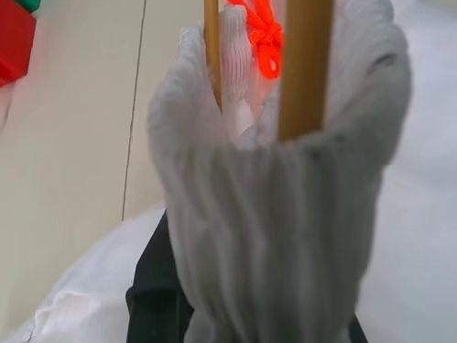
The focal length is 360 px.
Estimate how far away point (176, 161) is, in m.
0.071
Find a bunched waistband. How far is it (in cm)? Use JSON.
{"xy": [282, 206], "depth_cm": 6.7}
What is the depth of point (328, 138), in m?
0.071
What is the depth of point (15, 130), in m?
0.451
